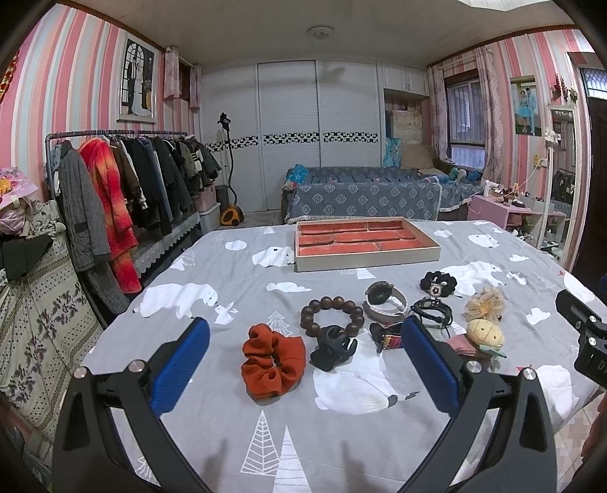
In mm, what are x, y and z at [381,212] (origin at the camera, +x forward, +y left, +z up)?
(1851, -636, 304)

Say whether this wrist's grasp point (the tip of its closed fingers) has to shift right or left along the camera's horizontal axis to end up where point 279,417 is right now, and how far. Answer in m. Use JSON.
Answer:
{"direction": "left", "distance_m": 0.026}

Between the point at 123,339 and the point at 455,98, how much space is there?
451.7 centimetres

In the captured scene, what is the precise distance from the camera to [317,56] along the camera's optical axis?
283.7 cm

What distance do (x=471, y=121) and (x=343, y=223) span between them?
3.488 m

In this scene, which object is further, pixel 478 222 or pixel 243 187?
pixel 243 187

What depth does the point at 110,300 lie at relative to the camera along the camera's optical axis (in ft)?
3.116

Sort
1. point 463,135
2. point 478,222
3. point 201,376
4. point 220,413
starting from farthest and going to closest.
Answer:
point 463,135, point 478,222, point 201,376, point 220,413

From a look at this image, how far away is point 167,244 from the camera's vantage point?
187.8cm

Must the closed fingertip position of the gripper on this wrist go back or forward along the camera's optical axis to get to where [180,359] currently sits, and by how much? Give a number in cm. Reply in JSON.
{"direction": "back", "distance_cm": 5.5}

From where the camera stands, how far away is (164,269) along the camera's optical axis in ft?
5.965

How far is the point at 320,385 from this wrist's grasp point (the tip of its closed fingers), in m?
0.161

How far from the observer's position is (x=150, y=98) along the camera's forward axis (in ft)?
6.030

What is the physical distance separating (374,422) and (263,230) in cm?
63.0

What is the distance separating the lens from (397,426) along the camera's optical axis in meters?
0.170

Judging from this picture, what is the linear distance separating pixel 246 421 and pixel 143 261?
175.8 centimetres

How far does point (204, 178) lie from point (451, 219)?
2.686 meters

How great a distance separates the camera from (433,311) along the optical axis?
33.2 centimetres

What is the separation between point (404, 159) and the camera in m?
3.561

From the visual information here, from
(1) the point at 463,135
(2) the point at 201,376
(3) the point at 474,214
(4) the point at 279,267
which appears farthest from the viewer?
(1) the point at 463,135

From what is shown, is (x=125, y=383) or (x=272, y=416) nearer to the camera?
(x=125, y=383)

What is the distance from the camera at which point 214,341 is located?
0.304 metres

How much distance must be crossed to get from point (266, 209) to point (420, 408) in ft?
12.766

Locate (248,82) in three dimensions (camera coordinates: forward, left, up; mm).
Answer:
(3012, 901, 2691)

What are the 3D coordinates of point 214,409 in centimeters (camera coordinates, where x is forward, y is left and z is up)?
(20.0, 9.9, -17.8)

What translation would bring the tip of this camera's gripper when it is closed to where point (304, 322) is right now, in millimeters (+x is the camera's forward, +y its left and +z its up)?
(199, 0, -73)

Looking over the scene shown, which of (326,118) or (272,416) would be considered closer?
(272,416)
